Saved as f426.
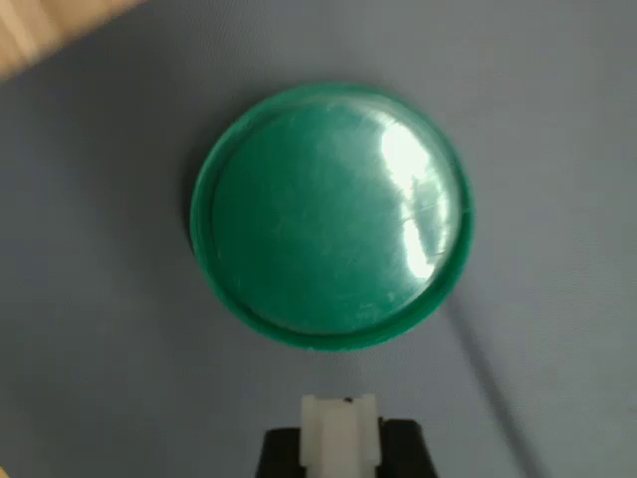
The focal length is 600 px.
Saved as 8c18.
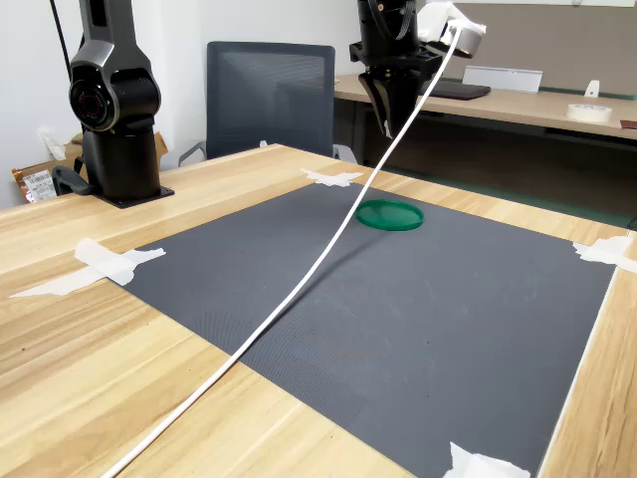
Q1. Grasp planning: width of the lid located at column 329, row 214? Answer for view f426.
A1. 3.5 inches.

